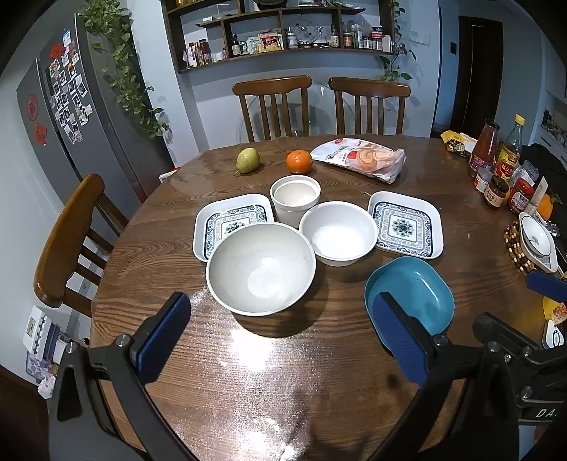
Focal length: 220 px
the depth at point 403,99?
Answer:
0.882m
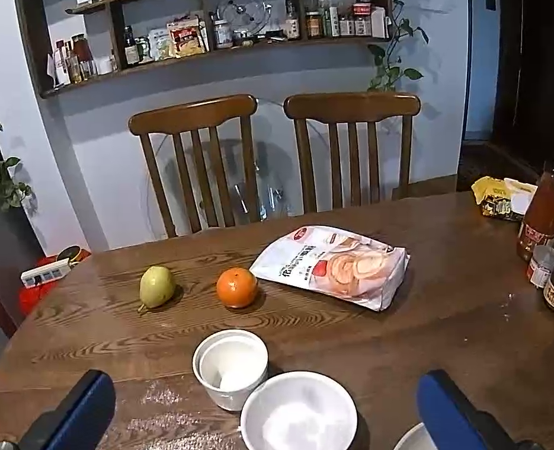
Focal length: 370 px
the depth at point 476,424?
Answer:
0.071m
